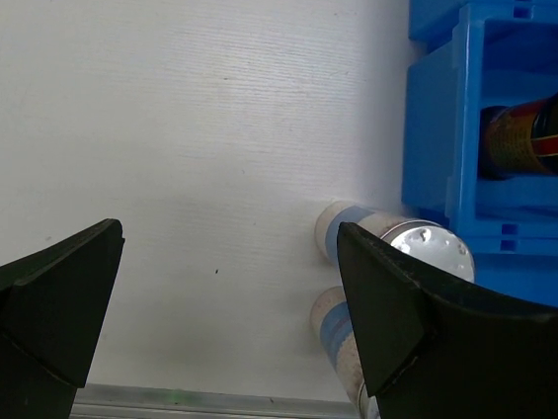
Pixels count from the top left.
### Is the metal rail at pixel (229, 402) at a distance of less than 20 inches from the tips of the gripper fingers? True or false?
true

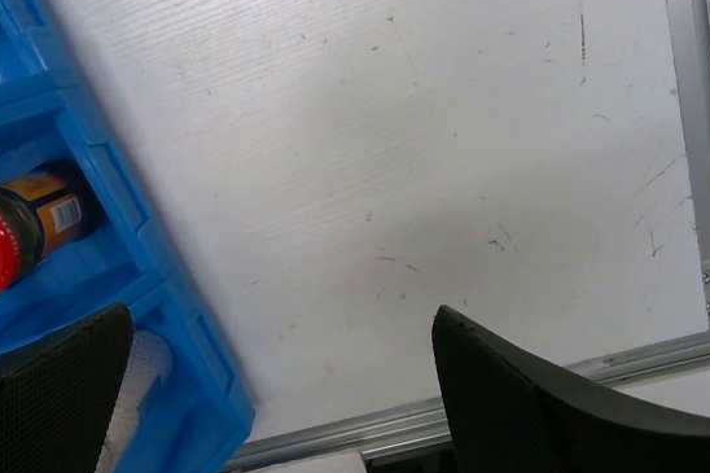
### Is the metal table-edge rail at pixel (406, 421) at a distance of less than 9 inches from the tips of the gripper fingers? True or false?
false

